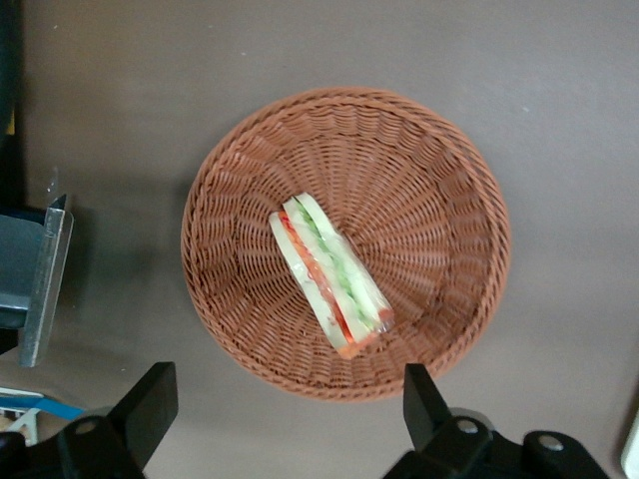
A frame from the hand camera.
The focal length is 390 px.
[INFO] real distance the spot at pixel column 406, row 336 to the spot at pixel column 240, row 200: 0.22 m.
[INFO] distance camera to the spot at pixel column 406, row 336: 0.40 m.
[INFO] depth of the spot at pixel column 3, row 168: 0.38 m.
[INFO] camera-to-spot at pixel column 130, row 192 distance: 0.40 m.
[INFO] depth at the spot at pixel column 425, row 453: 0.09 m.
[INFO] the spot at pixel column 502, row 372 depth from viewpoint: 0.43 m.
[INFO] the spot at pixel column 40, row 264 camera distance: 0.33 m.
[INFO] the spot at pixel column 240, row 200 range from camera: 0.38 m.
